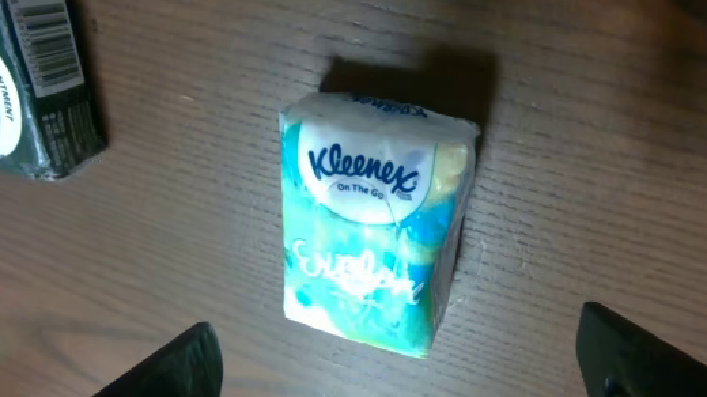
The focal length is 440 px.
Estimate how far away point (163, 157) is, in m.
0.16
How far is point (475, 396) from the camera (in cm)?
18.1
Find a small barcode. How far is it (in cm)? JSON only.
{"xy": [38, 8], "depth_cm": 13.3}
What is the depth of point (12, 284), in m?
0.23
